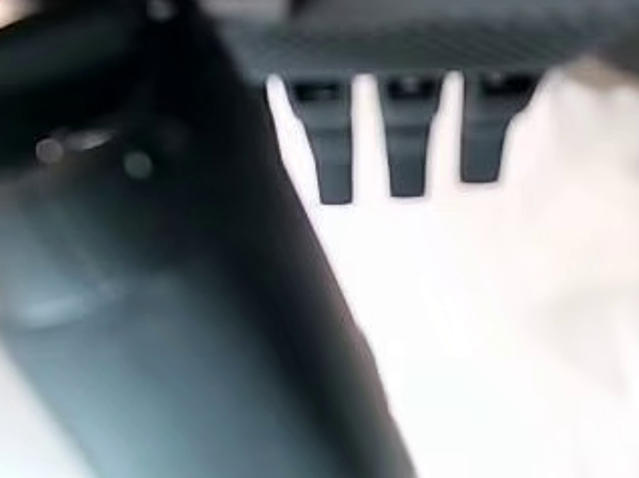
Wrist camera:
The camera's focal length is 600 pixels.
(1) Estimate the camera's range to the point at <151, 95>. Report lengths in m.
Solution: 0.056 m
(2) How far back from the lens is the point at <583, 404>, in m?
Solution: 0.280 m
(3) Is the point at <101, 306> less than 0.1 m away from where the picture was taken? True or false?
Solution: true
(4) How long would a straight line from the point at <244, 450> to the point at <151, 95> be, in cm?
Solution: 3.7 cm
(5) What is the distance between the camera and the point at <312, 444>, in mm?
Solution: 67 mm
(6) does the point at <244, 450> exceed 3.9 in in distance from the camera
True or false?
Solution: false
